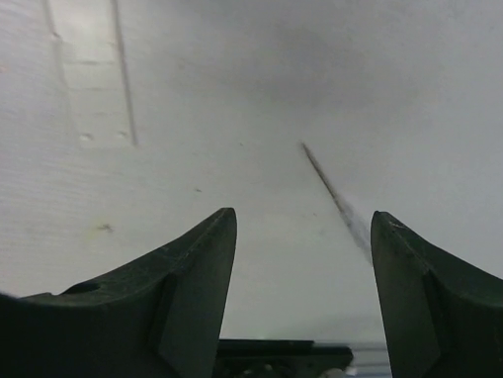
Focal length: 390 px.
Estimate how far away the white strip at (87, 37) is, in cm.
16.8
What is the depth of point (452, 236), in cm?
35.2
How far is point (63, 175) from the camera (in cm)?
21.4
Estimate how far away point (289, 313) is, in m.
0.345
